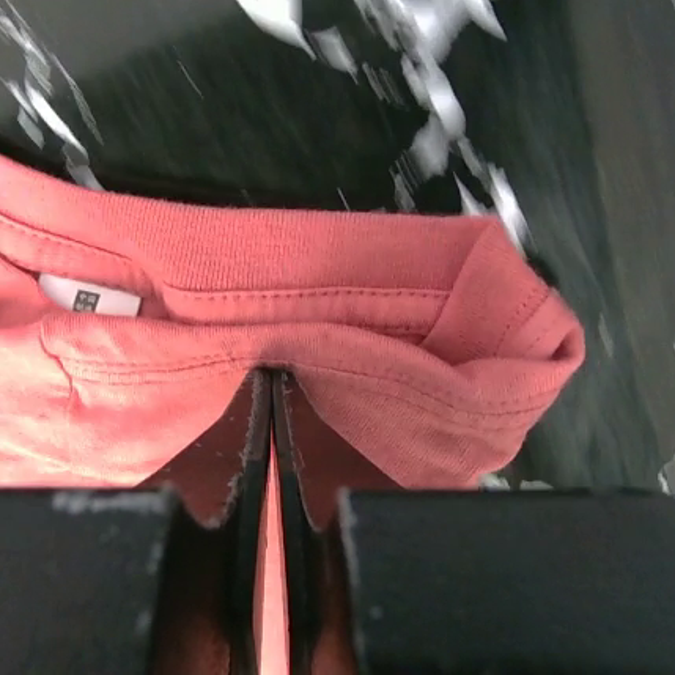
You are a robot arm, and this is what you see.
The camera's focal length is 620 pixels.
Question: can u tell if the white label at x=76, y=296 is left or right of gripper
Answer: Left.

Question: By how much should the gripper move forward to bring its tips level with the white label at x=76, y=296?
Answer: 0.013 m.

